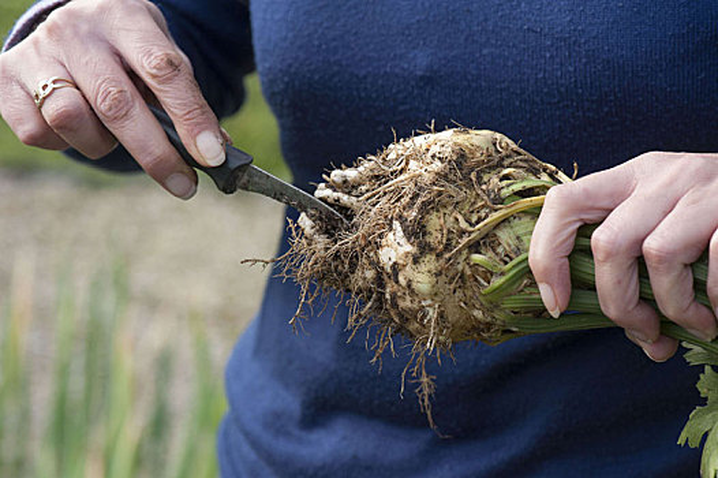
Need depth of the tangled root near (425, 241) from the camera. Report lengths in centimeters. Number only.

62.8

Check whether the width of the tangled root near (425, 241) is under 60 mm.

no

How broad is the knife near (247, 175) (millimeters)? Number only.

21

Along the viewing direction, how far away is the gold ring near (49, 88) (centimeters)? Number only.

62.5

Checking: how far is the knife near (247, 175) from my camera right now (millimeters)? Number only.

647

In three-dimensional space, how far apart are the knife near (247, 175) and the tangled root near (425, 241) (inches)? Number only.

3.8

